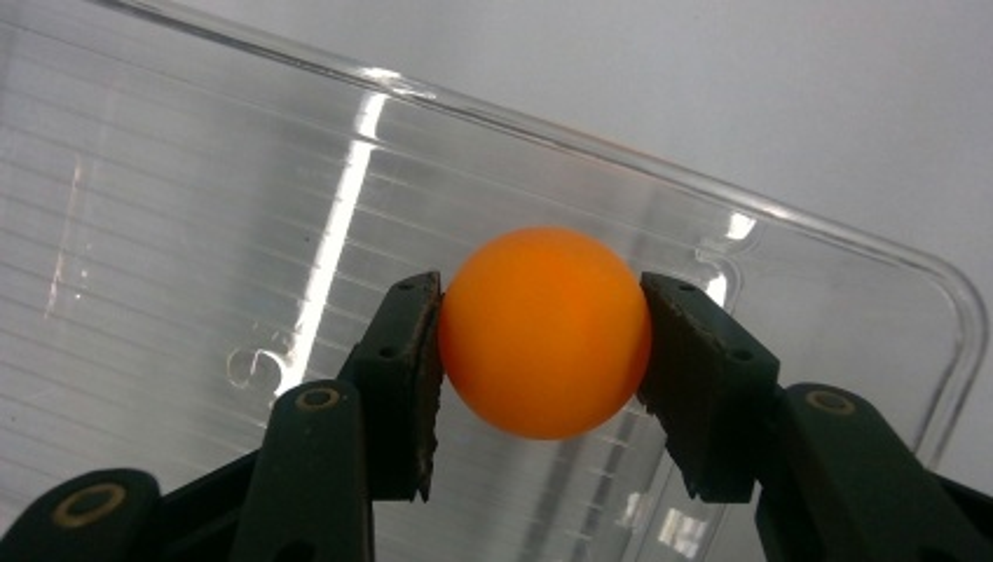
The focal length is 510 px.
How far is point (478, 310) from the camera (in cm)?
8.0
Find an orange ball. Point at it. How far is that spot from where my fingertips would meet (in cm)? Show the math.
Where the fingertips would meet: pixel (539, 314), depth ≈ 11.4 cm
Orange ball: pixel (546, 321), depth ≈ 7.6 cm
Forward = object depth - fingertip depth = 7.6 - 11.4 = -3.8 cm
Right of the fingertips ≈ -0.2 cm
Down from the fingertips ≈ -0.1 cm
Straight-line distance = √(forward² + right² + down²) = √((-3.8)² + (-0.2)² + (-0.1)²) = 3.8 cm
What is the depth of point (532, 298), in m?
0.078
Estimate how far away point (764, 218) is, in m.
0.147
